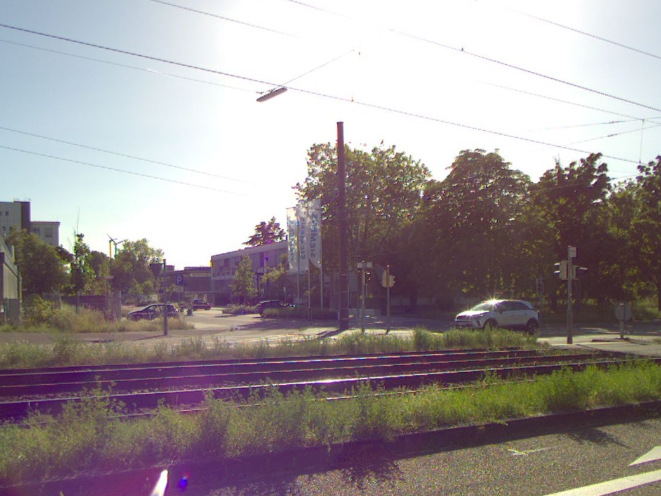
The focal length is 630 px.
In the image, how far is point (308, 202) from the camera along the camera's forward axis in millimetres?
55574

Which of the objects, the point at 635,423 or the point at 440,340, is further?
the point at 440,340

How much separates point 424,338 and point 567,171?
117 ft

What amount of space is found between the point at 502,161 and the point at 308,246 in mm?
16913

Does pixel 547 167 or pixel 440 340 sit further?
pixel 547 167

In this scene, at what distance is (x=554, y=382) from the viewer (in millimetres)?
7958

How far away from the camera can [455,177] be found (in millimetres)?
50621

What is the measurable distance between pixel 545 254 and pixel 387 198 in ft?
59.6

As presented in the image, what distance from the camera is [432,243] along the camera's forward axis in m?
50.0

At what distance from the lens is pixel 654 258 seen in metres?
58.1

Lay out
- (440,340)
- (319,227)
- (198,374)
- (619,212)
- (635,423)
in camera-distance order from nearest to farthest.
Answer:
(635,423) → (198,374) → (440,340) → (619,212) → (319,227)

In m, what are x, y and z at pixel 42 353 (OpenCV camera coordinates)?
(-5.75, 2.01, 11.78)

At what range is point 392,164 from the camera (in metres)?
63.0

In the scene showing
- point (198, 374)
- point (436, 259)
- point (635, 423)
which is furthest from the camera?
point (436, 259)

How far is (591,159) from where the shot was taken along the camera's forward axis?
5040cm

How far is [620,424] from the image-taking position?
767cm

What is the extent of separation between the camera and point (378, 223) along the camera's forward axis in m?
67.8

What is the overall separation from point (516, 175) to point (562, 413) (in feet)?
153

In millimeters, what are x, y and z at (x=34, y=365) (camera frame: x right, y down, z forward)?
(-5529, 2092, 10981)

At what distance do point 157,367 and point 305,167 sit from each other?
2231 inches

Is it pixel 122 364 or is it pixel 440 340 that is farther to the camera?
pixel 440 340

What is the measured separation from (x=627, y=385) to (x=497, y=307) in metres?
21.1

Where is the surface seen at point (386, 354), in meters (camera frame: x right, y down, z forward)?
(1.33, 2.51, 15.48)
